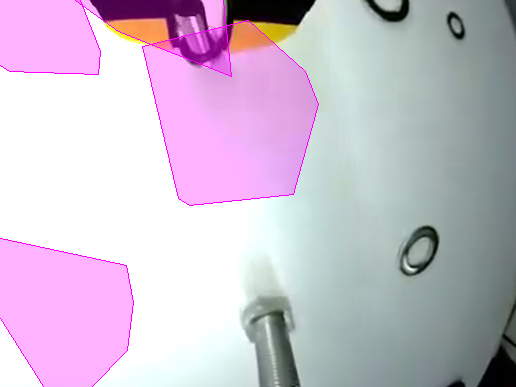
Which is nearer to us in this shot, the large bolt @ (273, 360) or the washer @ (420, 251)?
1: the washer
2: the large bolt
2: the large bolt

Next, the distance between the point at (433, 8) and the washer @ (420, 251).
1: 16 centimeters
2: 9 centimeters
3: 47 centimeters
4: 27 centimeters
1: 16 centimeters

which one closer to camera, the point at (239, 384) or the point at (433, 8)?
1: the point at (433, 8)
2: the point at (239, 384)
1: the point at (433, 8)

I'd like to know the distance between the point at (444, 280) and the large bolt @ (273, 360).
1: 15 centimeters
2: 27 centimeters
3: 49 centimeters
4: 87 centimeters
1: 15 centimeters

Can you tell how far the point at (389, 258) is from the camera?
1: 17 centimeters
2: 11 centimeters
1: 17 centimeters

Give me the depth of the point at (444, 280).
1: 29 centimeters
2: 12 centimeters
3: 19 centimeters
3: 19 centimeters

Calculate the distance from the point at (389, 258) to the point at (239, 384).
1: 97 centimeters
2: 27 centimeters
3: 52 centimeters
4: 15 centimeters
4: 15 centimeters

